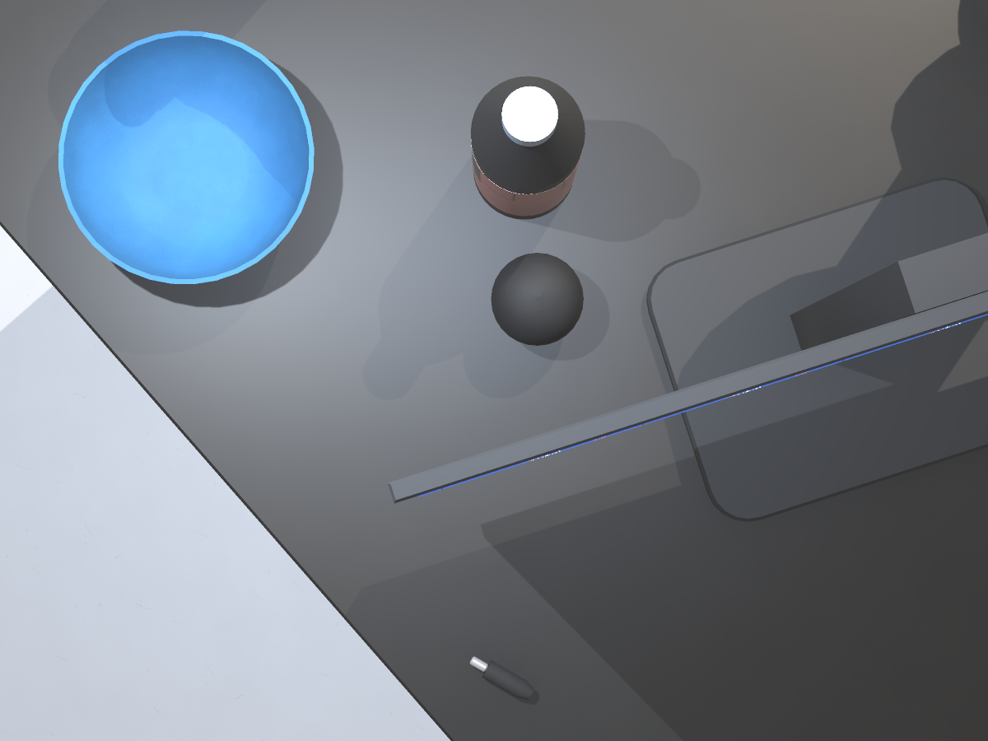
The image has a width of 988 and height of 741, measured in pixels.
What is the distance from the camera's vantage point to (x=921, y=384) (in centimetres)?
100.7

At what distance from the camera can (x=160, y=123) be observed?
102.1 centimetres

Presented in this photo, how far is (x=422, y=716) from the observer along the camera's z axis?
1.651 m

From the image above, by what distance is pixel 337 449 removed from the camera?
1.015m

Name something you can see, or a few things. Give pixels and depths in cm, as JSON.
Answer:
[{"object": "ball", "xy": [537, 299], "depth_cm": 96.3}, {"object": "bottle", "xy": [526, 146], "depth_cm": 88.1}]

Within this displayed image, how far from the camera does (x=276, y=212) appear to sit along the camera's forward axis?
1.004m

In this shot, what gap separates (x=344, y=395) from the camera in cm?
101.6

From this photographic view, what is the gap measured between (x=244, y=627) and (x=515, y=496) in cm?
72.1

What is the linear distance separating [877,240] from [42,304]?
96.9 centimetres

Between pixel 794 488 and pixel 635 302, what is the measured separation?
0.499 feet

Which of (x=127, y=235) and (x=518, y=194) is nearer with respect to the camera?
(x=518, y=194)

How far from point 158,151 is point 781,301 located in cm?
40.3

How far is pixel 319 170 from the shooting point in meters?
1.025

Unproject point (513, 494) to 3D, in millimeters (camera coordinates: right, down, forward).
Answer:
(12, 78, 1013)

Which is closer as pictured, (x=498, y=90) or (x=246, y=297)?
(x=498, y=90)

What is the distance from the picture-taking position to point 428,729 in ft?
5.415

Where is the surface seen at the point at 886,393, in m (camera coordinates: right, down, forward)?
(0.244, 0.014, 1.007)
